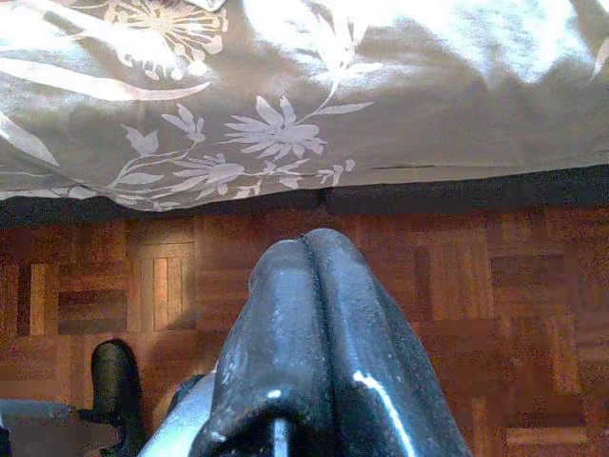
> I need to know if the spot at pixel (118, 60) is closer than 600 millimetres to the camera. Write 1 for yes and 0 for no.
1
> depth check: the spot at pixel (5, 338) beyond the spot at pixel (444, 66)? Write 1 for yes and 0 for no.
1
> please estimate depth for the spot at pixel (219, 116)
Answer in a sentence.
The image puts the spot at pixel (219, 116) at a depth of 256 millimetres.
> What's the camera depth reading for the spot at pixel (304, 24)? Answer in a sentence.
The camera sees the spot at pixel (304, 24) at a depth of 227 millimetres.
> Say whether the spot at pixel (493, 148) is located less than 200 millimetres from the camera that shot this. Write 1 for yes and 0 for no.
0
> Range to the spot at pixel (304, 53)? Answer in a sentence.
The camera depth at the spot at pixel (304, 53) is 232 millimetres.
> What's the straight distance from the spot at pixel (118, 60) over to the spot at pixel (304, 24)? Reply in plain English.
Straight-line distance, the spot at pixel (118, 60) to the spot at pixel (304, 24): 117 millimetres.
